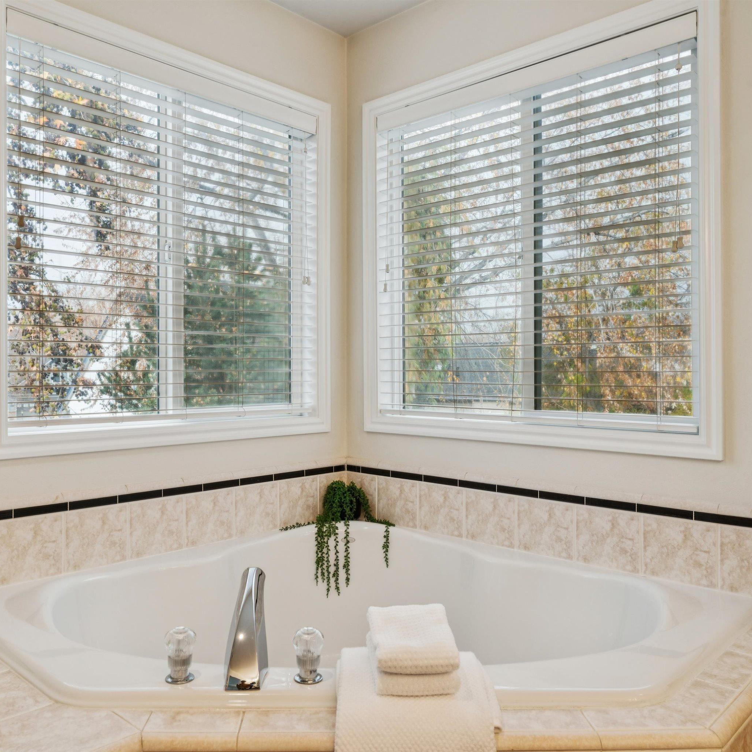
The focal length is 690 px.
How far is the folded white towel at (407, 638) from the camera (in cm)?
128.4
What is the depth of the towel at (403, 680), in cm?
128.6
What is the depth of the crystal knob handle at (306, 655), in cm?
131.9
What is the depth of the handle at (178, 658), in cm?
131.9
